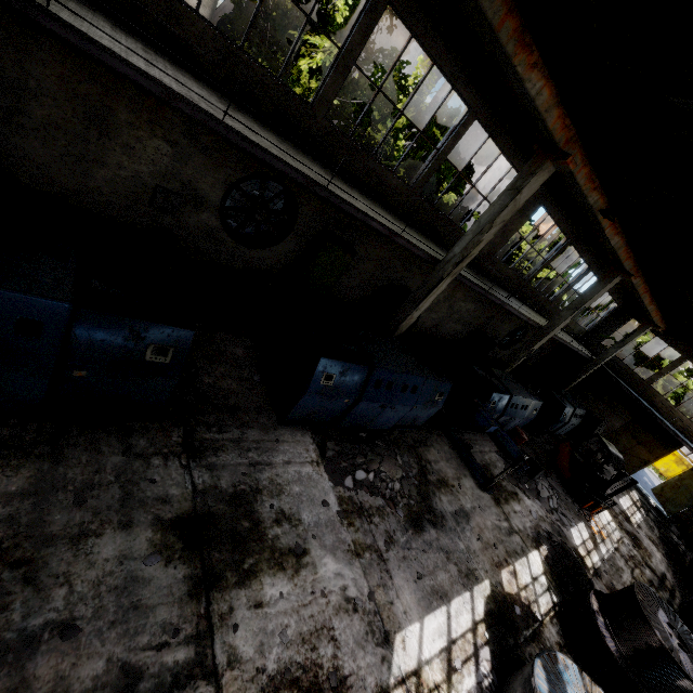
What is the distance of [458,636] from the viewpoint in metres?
6.38

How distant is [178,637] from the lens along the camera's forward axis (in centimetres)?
405

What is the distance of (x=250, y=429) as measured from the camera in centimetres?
686

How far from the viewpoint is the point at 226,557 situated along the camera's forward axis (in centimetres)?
496

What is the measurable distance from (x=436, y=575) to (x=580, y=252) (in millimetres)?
17571

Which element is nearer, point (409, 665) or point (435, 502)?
point (409, 665)

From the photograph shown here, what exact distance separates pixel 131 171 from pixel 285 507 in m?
8.07

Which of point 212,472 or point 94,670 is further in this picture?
point 212,472

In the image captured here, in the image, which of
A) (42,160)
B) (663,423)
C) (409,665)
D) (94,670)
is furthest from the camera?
(663,423)

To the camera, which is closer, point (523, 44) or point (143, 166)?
point (523, 44)

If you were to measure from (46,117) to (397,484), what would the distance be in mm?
10504

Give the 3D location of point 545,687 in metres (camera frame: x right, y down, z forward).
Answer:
(3.20, 5.48, 5.57)

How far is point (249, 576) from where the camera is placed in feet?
16.3

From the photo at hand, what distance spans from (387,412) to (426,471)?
2111 millimetres

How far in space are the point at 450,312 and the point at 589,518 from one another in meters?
10.3

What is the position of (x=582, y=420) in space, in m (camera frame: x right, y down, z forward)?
(14.09, 4.44, 20.73)

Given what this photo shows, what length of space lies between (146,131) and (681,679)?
15687mm

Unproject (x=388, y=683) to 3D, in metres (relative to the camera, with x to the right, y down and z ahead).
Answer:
(0.61, 4.94, 5.07)

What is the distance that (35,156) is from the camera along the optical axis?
7.13 m

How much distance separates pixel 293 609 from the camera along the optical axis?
502 cm

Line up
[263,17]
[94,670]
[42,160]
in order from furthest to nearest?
[263,17]
[42,160]
[94,670]

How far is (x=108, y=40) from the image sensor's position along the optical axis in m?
5.00

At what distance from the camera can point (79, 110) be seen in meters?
6.90
